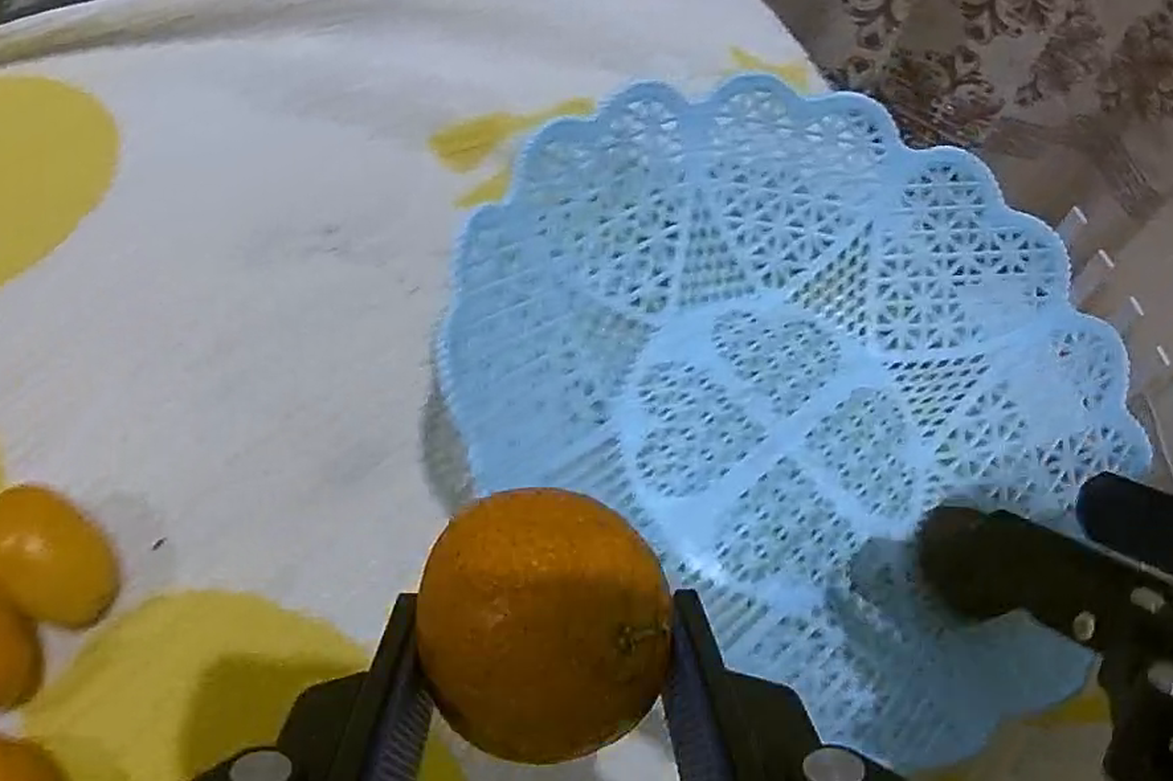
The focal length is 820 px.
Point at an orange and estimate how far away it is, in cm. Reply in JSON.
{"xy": [543, 606], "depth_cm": 10.0}
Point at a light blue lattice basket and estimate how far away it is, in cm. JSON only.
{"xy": [764, 326], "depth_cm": 26.9}
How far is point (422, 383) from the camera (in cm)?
24.7
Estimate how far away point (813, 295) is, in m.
0.276
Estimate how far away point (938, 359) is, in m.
0.262
